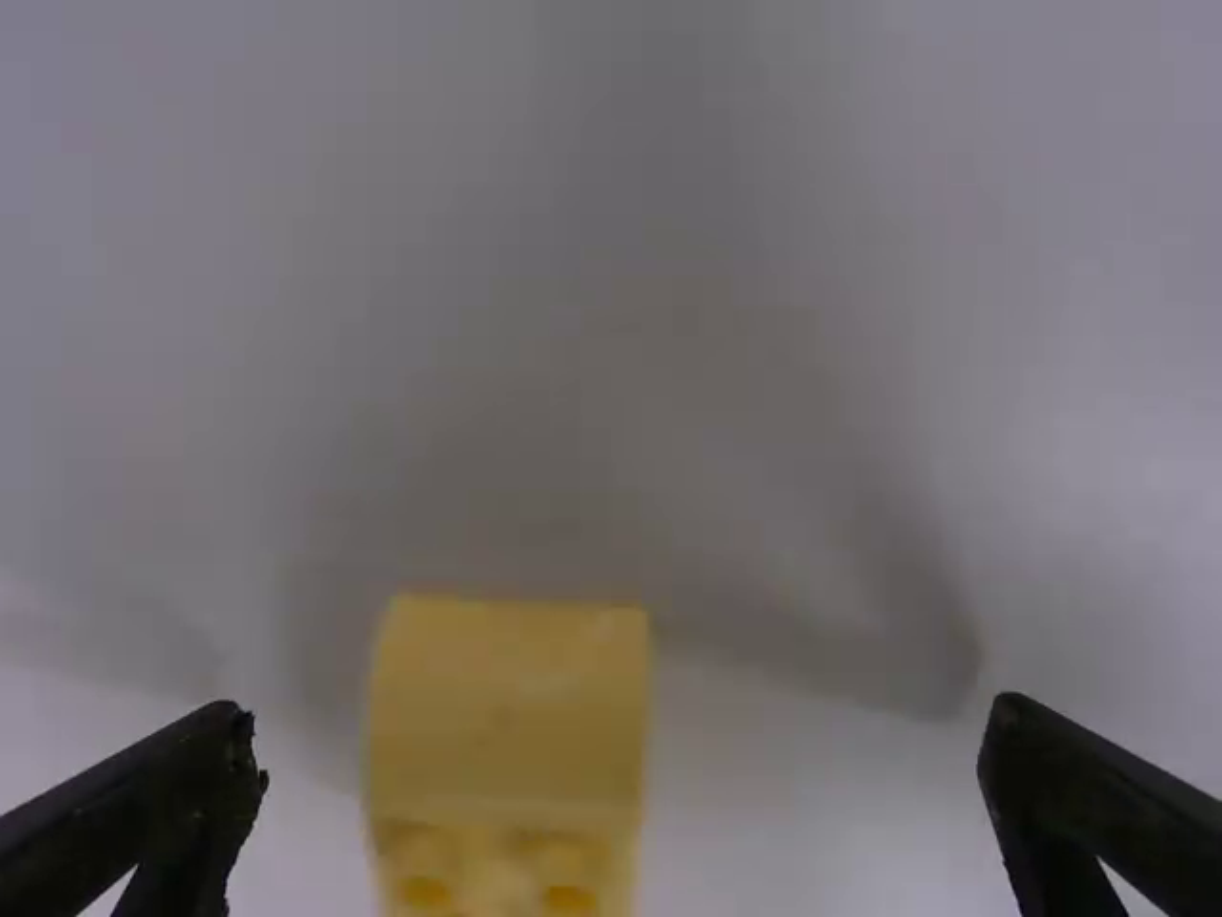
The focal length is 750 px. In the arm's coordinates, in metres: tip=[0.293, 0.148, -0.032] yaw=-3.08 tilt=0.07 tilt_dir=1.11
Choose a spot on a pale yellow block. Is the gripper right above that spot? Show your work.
Pale yellow block: at (506, 705)
Where the gripper would land: (618, 742)
Offset right in the picture ≈ -0.012 m
Offset up in the picture ≈ 0.013 m
Picture right, in the arm's axes = (cos(yaw), sin(yaw)) = (cos(-3.08), sin(-3.08)) = (-0.998, -0.062)
Picture up, in the arm's axes = (-sin(yaw), cos(yaw)) = (0.062, -0.998)
Move = offset right × picture right + offset up × picture up = -0.012 × (-0.998, -0.062) + 0.013 × (0.062, -0.998) = (0.013, -0.012) m
New position = tip + move = (0.293, 0.148) + (0.013, -0.012) = (0.306, 0.136) m
Distance to move = √(0.013² + (-0.012)²) = 0.018 m
Lined up (within 0.02 m)? 0.018 < 0.02, so yes
